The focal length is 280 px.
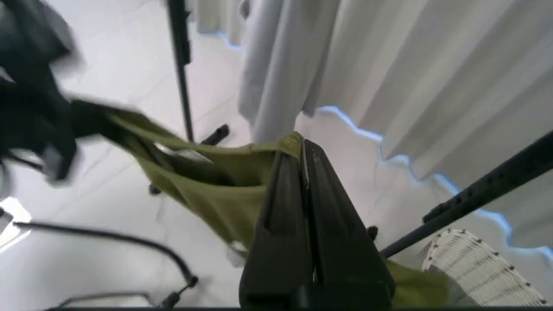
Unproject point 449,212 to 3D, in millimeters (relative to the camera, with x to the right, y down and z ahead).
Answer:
(338, 108, 533)

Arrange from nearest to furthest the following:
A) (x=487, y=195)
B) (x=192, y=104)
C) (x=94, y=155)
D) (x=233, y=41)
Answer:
(x=487, y=195) < (x=94, y=155) < (x=192, y=104) < (x=233, y=41)

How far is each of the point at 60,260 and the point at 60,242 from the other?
0.189 ft

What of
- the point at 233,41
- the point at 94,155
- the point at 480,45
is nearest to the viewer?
the point at 480,45

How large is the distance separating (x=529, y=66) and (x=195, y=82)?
4.099 feet

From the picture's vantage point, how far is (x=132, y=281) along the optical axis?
0.831m

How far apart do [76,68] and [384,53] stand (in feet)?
4.427

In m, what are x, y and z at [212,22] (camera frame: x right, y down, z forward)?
(-0.336, -0.736, 1.553)

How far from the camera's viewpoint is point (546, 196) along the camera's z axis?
3.220 feet

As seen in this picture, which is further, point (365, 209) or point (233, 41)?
point (233, 41)

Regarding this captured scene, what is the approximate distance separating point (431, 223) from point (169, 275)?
74.4 cm

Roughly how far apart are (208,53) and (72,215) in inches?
39.23

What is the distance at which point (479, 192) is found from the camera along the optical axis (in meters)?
0.471

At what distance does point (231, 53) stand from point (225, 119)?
0.480m

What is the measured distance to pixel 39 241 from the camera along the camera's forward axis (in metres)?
0.840

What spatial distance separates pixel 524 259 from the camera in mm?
1086

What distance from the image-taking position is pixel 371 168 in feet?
4.025

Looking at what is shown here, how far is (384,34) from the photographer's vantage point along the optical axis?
1.016 m

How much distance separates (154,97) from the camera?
4.149 ft

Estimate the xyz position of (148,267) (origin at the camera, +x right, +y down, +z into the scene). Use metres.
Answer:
(-0.387, 0.345, 0.862)

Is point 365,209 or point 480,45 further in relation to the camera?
point 365,209

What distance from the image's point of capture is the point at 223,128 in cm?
118.2
